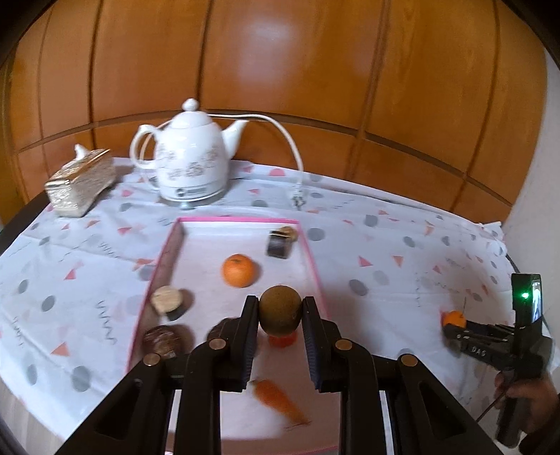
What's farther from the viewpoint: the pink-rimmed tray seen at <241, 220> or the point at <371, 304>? the pink-rimmed tray seen at <241, 220>
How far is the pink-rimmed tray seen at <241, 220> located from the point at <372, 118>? ~38.4 cm
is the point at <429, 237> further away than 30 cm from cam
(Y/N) Y
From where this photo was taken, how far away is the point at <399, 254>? ~37.1 cm
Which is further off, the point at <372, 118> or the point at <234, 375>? the point at <372, 118>
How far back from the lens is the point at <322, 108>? ~43.4 cm
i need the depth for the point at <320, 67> ~37.8 cm
